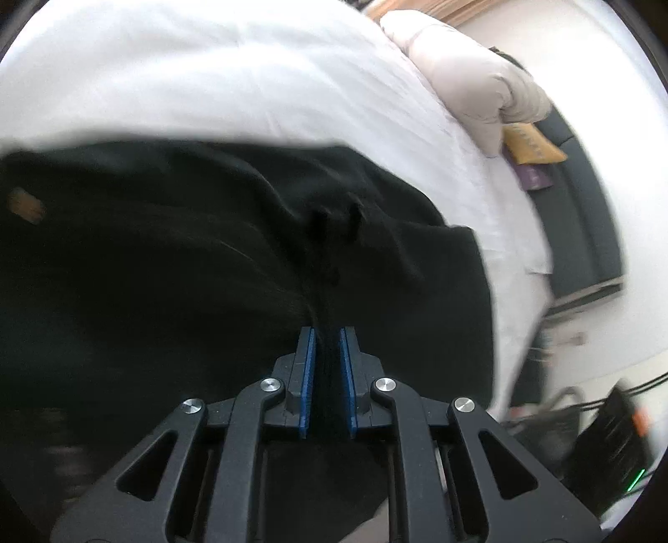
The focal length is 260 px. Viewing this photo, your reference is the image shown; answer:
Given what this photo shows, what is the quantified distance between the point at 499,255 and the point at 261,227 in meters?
0.646

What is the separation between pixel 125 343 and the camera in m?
0.106

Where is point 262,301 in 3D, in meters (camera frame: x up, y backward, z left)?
(-0.017, -0.144, 0.038)

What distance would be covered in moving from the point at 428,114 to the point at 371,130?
0.421m

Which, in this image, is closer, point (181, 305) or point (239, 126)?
point (181, 305)

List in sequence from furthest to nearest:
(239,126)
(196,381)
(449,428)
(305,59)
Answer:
(305,59) → (239,126) → (196,381) → (449,428)

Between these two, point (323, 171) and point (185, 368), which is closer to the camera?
point (185, 368)

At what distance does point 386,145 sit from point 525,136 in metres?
1.576

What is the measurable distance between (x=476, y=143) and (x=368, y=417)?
131.3 centimetres

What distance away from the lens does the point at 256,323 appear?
13.9 centimetres

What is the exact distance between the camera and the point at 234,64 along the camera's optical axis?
18.6cm

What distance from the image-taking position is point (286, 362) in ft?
0.332

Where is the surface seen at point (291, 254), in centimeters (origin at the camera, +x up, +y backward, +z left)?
(1.2, -16.8, 2.5)

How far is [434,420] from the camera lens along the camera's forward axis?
6.7cm

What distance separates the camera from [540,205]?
51.36 inches

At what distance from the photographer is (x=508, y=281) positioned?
0.586m

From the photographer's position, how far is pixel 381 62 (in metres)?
0.523
